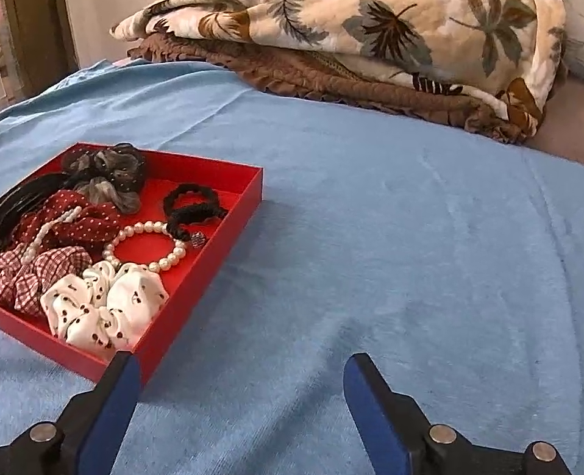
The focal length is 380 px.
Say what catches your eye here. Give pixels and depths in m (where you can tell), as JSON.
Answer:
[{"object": "blue bedspread", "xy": [430, 265], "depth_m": 0.308}, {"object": "red tray", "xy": [185, 302], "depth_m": 0.240}, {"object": "pearl bracelet", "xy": [149, 242]}, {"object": "white dotted scrunchie", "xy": [101, 297], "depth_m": 0.219}]

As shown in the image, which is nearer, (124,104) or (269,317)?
(269,317)

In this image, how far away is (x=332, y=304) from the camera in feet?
0.883

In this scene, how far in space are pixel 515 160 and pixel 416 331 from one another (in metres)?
0.399

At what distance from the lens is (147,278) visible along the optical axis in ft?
0.697

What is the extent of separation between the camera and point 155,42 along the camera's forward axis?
0.743 meters

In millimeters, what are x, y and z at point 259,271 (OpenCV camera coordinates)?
(-25, 27, 293)

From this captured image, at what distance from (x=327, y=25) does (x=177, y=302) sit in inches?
20.31

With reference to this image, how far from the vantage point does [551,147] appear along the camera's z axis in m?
0.558

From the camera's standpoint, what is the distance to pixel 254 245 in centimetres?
31.7

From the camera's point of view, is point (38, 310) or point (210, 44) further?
point (210, 44)

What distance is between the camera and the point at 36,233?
0.261 m

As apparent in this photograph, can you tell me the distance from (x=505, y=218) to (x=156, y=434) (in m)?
0.393

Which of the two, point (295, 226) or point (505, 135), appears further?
point (505, 135)

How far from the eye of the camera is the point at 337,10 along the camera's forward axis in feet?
1.750

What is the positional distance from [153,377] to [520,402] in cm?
24.7

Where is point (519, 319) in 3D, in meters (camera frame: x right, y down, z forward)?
(0.190, 0.063, 0.262)

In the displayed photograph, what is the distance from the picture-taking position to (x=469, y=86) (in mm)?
547
